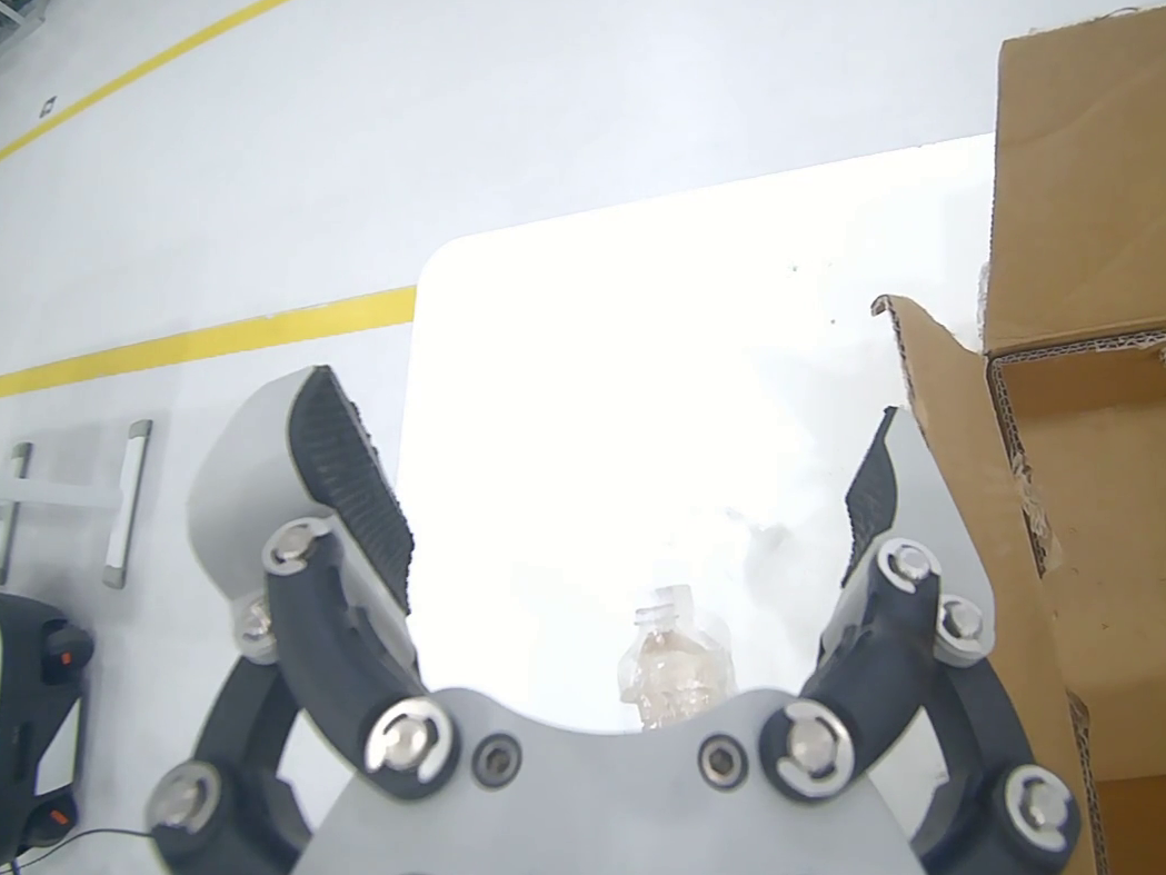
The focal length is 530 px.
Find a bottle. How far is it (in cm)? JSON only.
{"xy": [676, 673], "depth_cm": 37.7}
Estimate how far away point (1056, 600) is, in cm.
31.7
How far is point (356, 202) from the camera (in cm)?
150.3
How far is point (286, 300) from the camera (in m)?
1.490
